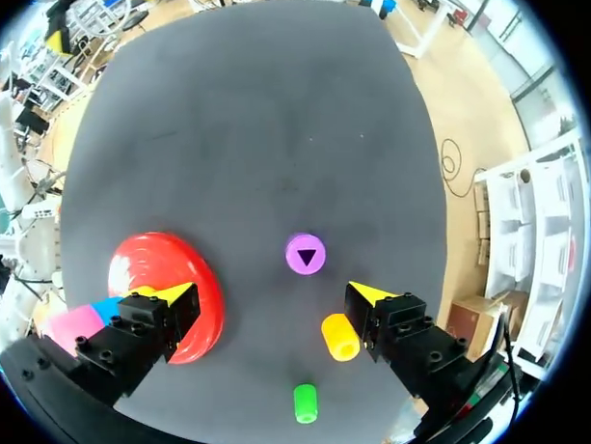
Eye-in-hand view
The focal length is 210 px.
The purple cylinder at pixel (307, 255) — depth? Round it. -> The depth of the purple cylinder at pixel (307, 255) is 16 centimeters.
How far does the surface at (441, 116) lie from the point of view of this shot? Round it. -> The distance between the lens and the surface at (441, 116) is 22 centimeters.
camera to the surface at (238, 374) distance pls
Round it. -> The distance between the lens and the surface at (238, 374) is 20 centimeters.
how far is it the purple cylinder at pixel (307, 255) to the surface at (238, 374)
Round it. -> The direct distance between the purple cylinder at pixel (307, 255) and the surface at (238, 374) works out to 19 centimeters.
How far is the surface at (362, 247) from where the picture was taken? Round it. -> The estimated depth of the surface at (362, 247) from the camera is 21 centimeters.
What depth would a depth sensor at the camera report for the surface at (429, 234)? Round it. -> The surface at (429, 234) has a depth from the camera of 21 centimeters.
how about the surface at (300, 286), is it farther than 14 centimeters from the camera -> yep
I'd like the distance from the camera to the surface at (447, 229). Round it. -> The depth of the surface at (447, 229) is 21 centimeters.
